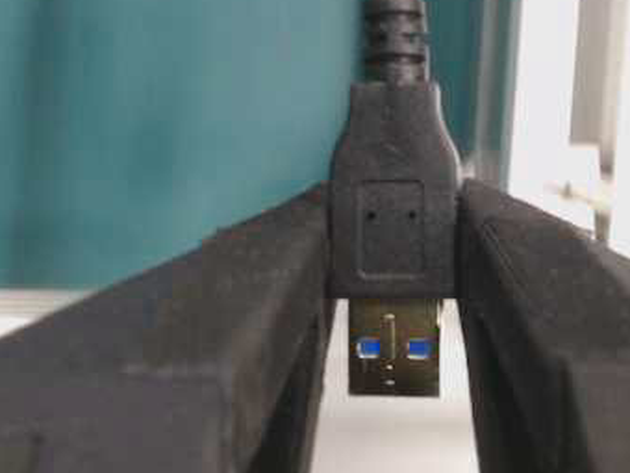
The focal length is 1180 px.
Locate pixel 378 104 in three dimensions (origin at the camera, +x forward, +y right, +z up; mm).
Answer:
(130, 7, 15)

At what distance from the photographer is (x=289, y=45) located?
0.637ft

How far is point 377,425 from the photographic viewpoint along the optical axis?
18.2 cm

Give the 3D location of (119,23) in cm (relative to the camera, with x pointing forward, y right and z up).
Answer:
(19.0, -3.2, 3.4)

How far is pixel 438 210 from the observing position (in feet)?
0.425

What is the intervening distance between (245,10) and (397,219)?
75 millimetres

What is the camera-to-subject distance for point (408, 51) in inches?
5.19

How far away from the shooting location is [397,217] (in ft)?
0.425

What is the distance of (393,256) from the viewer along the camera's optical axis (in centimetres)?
13.0

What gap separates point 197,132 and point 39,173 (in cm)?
2.6

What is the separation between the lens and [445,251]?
0.425ft

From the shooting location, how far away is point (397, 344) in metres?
0.133

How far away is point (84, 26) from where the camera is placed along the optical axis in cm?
19.0

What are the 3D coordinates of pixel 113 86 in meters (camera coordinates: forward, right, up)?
(0.192, -0.033, 0.024)

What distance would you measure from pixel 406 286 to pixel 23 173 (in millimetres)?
86
